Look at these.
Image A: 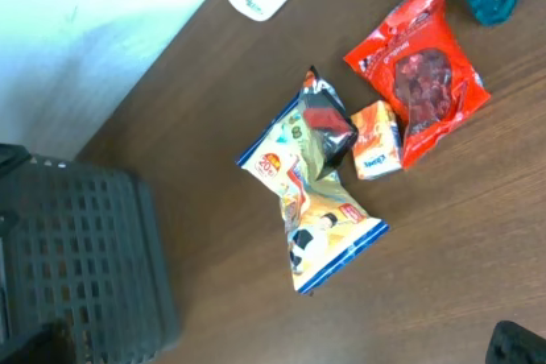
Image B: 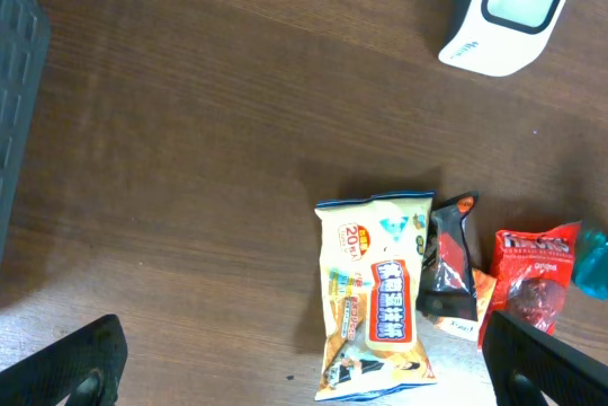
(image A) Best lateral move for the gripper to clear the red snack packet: left.
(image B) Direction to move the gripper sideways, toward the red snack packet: right.
